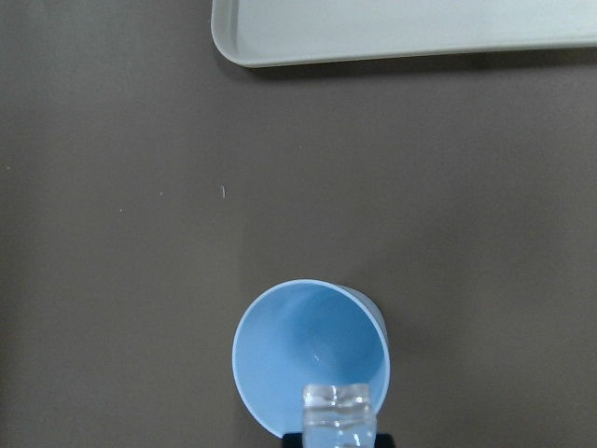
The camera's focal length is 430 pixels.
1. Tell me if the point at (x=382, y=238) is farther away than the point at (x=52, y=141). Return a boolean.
False
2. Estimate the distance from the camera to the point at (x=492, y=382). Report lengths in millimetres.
252
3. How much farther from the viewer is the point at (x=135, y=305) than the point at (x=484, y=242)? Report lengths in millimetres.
70
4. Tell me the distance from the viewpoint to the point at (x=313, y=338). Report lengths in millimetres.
273
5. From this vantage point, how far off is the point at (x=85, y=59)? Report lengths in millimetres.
361
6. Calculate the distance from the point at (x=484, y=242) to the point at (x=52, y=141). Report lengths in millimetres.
348
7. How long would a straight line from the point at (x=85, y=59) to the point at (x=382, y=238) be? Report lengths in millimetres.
289
